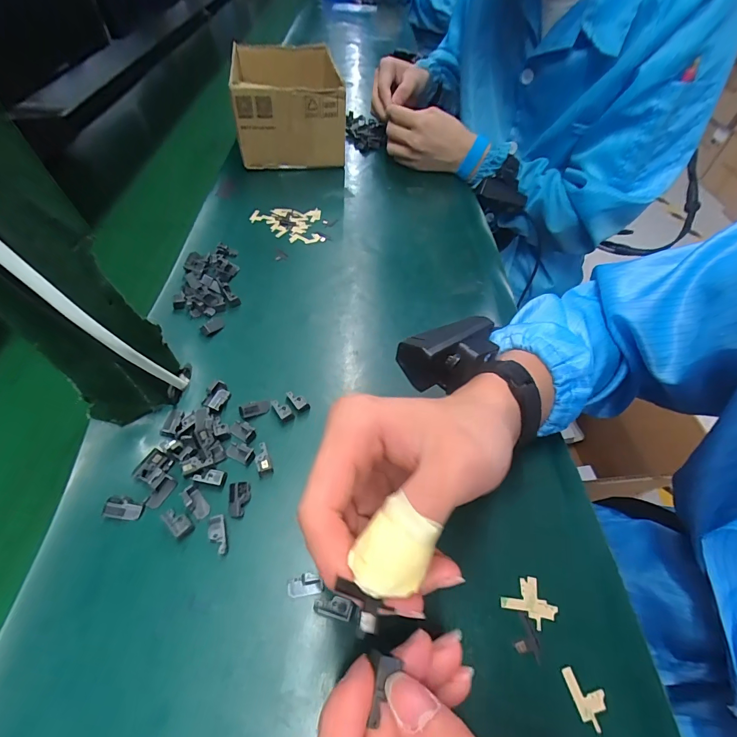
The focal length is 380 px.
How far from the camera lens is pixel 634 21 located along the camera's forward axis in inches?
16.01

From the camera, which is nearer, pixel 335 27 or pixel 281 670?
pixel 281 670

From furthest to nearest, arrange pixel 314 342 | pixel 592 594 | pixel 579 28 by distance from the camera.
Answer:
pixel 579 28, pixel 314 342, pixel 592 594

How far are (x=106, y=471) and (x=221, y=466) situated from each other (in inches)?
2.92

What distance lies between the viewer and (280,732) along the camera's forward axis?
0.188m

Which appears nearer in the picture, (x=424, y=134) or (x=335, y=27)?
(x=424, y=134)

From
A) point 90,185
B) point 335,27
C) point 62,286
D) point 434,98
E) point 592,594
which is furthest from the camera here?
point 335,27

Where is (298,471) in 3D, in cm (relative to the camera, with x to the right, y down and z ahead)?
(-5.1, 7.4, 27.3)

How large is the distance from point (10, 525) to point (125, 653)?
0.422ft

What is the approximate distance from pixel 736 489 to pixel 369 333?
29.4 centimetres

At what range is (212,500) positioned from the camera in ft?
0.832

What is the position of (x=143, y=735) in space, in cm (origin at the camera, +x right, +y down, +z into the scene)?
(-10.9, 17.8, 18.3)

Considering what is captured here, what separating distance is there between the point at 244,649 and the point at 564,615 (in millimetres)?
185

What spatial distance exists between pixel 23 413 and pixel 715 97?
2.505ft

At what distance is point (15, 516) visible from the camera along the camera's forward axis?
0.256 metres

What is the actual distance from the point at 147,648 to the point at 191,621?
0.076 feet

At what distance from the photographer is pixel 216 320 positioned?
35.8cm

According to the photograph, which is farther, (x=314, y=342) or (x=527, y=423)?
(x=314, y=342)

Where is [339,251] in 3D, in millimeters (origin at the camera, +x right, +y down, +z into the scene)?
(-33, -135, 436)

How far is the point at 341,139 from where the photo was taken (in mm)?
549

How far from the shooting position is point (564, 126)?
52.0 cm

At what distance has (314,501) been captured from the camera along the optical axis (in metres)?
0.151

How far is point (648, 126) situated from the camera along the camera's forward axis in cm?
45.6
